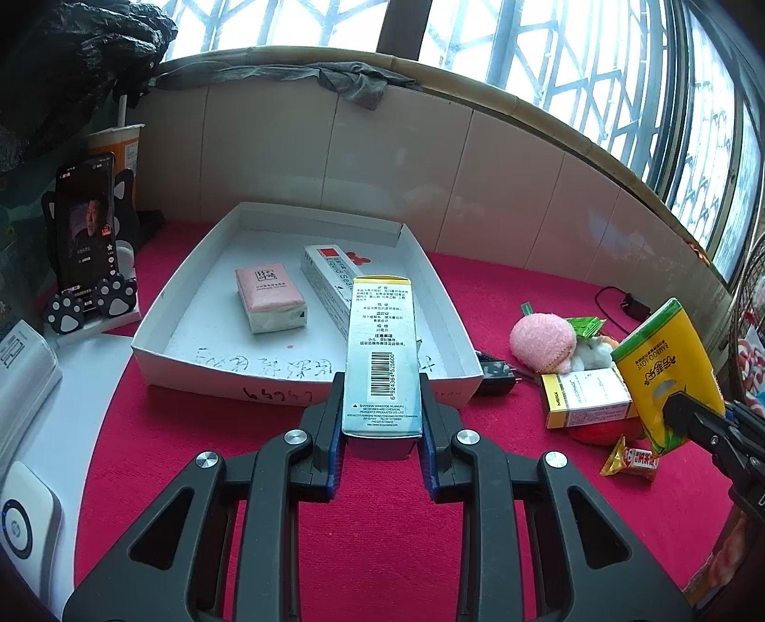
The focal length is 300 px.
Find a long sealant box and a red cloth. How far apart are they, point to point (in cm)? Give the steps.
Long sealant box: pixel (381, 398), depth: about 9.1 cm
Red cloth: pixel (378, 551), depth: about 12.4 cm
Difference in the image plane: about 10.5 cm
Depth difference = 12.4 - 9.1 = 3.3 cm
Straight-line distance = sqrt(difference in the image plane^2 + depth difference^2) = sqrt(10.5^2 + 3.3^2) = 11.0 cm
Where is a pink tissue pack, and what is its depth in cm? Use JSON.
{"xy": [275, 305], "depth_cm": 23.0}
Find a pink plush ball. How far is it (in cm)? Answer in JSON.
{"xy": [543, 339], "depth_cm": 25.6}
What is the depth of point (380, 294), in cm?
11.8
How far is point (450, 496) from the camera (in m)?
0.07
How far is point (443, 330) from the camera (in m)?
0.27
